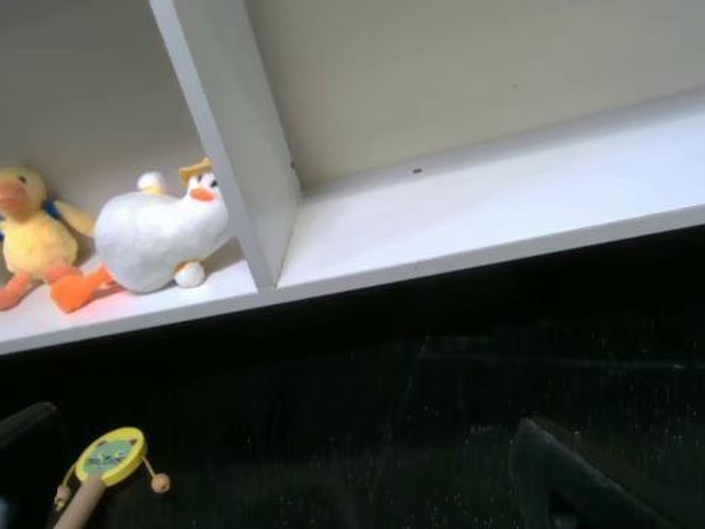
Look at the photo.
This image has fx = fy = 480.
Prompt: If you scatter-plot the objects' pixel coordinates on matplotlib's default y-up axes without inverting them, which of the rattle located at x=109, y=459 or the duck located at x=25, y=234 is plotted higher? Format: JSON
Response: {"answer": "the rattle"}

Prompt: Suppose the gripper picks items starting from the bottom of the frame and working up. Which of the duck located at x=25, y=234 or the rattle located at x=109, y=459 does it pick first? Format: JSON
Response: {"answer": "the rattle"}

